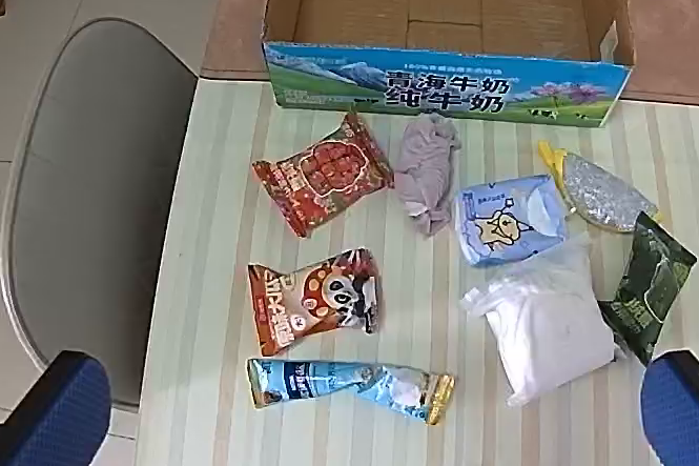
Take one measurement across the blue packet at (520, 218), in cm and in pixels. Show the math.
Actual span ≈ 10.0 cm
Edge pixels: (456, 229), (564, 212)
Span in pixels = √((564 - 456)² + (229 - 212)²) = 109 px
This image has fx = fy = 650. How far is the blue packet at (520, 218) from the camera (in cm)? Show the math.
Depth = focal length × actual span / span in pixels = 650 × 10.0 / 109 = 59.6 cm
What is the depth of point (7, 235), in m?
0.44
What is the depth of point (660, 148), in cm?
62.6
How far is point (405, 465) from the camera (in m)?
0.50
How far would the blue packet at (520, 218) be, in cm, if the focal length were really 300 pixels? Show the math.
Depth = focal length × actual span / span in pixels = 300 × 10.0 / 109 = 27.5 cm
